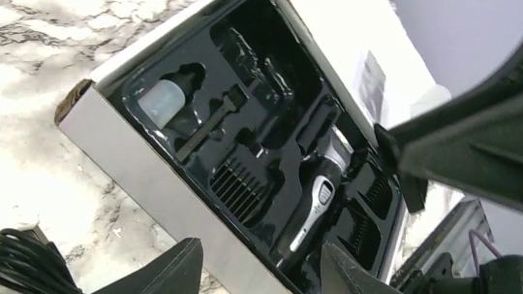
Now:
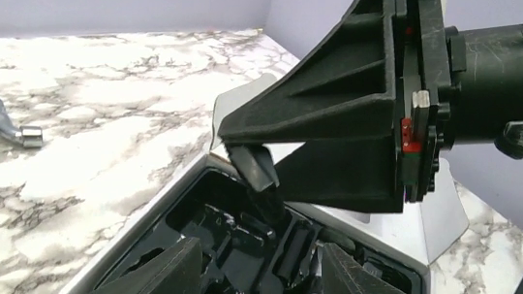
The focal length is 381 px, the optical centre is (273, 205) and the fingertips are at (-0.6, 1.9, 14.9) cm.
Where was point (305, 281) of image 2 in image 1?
[318, 160]
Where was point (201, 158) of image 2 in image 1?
out of view
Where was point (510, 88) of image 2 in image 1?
out of view
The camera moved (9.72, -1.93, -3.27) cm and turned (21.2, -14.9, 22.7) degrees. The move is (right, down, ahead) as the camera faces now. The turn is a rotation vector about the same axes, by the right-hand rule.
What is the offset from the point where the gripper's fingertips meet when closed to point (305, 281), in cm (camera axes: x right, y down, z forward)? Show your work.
In image 1: (318, 160)
Lens distortion: small
Corrected for the turn = (318, 160) rotated by (-21.2, 14.9, -22.7) degrees = (430, 266)
Parallax in x = 430 - 305 = 125 px
Pixels from centre = 430 - 273 = 157 px
Depth = (focal length · move right - pixels from centre · move ahead) / parallax = (381 · 9.72 - 157 · (-3.27)) / 125 = (3703.32 - (-513.39)) / 125 = 4216.71 / 125 = 33.7 cm
Right of the camera = (x - centre x) · depth / focal length = (305 - 273) · 33.7 / 381 = 2.8 cm
Down from the camera = (y - centre y) · depth / focal length = (281 - 205) · 33.7 / 381 = 6.7 cm
Offset = (right, down, depth) - fingertips = (2.8, 6.7, 33.7) - (-0.6, 1.9, 14.9) = (3.4, 4.8, 18.8) cm
Between the fingers? no
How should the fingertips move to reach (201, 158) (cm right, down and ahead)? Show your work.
In image 1: out of view, so can't triangulate
Depth by eye ≈ 38.8 cm
Right of the camera = (x - centre x) · depth / focal length = (201 - 273) · 38.8 / 381 = -7.3 cm
Down from the camera = (y - centre y) · depth / focal length = (158 - 205) · 38.8 / 381 = -4.8 cm
Offset = (right, down, depth) - fingertips = (-7.3, -4.8, 38.8) - (-0.6, 1.9, 14.9) = (-6.7, -6.7, 23.9) cm
Between the fingers? no
